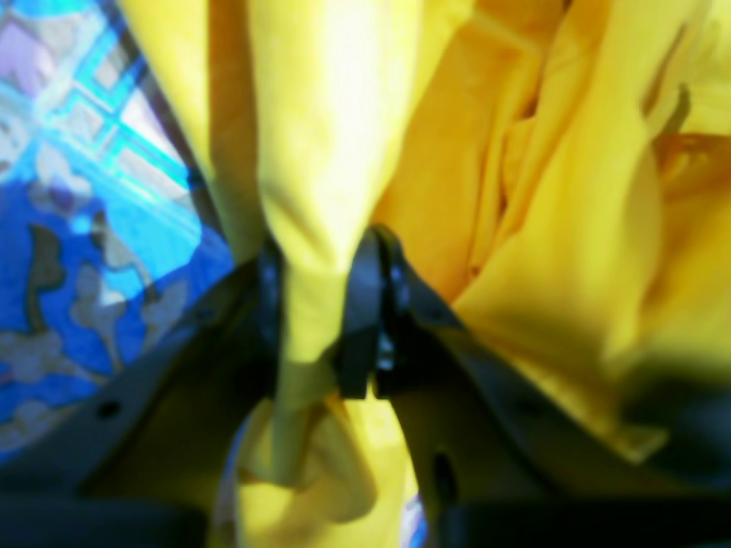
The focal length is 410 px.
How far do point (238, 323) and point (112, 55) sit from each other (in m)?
0.07

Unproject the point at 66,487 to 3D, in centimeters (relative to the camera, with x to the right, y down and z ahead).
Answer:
(-3.6, 2.6, 4.6)

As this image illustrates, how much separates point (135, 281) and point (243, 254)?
29 mm

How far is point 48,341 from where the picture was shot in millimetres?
91

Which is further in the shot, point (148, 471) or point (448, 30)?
point (448, 30)

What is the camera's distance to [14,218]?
3.26 inches

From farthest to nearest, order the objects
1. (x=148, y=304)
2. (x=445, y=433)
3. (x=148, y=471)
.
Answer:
(x=148, y=304)
(x=445, y=433)
(x=148, y=471)

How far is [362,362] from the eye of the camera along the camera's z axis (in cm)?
9.7

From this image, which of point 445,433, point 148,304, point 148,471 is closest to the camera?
point 148,471

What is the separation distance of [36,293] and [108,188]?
0.095 feet

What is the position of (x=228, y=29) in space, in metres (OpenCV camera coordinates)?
(-0.029, -0.051, 0.084)

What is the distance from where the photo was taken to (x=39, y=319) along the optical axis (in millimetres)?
89

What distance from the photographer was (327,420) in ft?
0.35

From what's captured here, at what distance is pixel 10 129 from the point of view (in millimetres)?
80

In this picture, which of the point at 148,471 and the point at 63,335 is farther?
the point at 63,335

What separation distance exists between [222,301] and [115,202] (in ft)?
0.12

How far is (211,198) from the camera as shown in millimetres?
109

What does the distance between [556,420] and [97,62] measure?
0.377 ft

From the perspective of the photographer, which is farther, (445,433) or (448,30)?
(448,30)

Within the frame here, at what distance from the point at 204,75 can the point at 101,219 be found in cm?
4.2

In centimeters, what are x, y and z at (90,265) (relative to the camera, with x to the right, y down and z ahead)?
(-6.6, -0.2, 9.4)

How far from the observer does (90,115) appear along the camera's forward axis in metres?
0.09

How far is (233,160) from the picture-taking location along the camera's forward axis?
3.81 inches
